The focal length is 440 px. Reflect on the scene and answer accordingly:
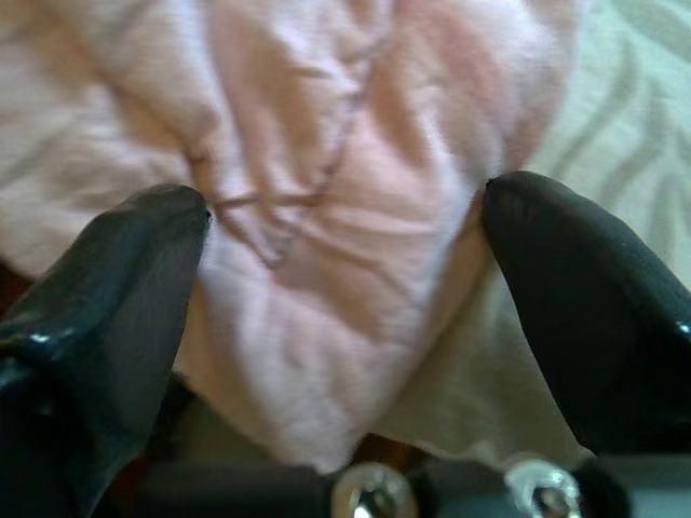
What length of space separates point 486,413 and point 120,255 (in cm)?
8.7

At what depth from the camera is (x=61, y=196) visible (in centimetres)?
9.6

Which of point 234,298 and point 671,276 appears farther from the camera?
point 234,298

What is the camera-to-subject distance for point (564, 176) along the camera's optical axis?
0.346 ft

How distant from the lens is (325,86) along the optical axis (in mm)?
93

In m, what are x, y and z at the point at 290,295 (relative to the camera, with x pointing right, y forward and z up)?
(-0.011, 0.098, -0.009)

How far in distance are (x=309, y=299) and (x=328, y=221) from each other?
0.059ft

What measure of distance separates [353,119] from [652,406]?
0.07 meters

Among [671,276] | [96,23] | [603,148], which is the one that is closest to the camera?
[671,276]

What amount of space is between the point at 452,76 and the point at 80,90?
0.258ft

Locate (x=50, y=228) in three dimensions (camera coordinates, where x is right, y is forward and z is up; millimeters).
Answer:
(-66, 98, 6)

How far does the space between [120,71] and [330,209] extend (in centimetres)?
5.1

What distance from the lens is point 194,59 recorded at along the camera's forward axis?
0.292ft

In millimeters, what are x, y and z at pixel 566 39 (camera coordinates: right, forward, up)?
(52, 99, 50)

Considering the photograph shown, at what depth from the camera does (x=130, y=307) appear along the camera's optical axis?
0.06 meters

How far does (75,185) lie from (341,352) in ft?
0.23

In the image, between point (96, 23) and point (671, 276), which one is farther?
point (96, 23)

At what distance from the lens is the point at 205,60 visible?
9.0 centimetres

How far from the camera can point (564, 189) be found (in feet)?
0.27

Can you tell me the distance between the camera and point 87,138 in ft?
0.30

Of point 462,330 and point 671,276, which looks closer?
point 671,276

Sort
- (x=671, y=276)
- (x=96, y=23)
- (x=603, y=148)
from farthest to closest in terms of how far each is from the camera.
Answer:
(x=603, y=148) → (x=96, y=23) → (x=671, y=276)

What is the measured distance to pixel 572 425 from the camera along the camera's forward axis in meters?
0.07
